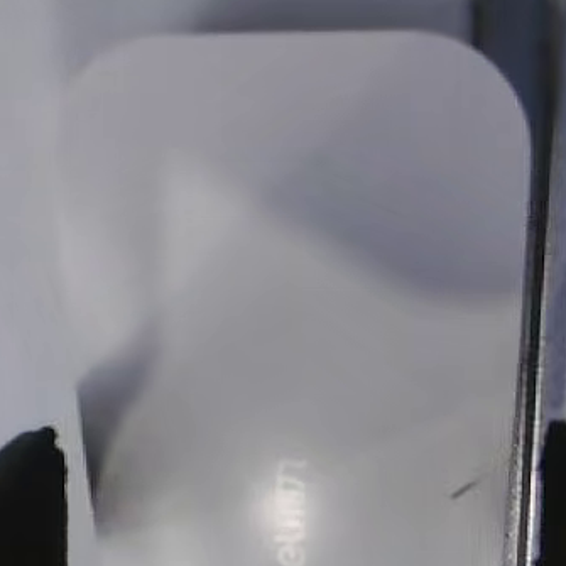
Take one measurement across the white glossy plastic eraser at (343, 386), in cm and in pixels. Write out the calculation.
Real size: about 5.9 cm
Endpoints: (78, 386), (514, 386)
Apparent size = 514 - 78 = 436 px
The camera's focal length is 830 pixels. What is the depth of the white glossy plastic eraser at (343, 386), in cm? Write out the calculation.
Depth = focal length * real size / apparent size = 830 * 5.9 / 436 = 11.2 cm
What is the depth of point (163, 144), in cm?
10.5
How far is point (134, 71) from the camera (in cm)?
10.4
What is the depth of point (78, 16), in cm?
13.0
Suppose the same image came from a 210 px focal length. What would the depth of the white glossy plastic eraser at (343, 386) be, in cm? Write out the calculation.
Depth = focal length * real size / apparent size = 210 * 5.9 / 436 = 2.8 cm
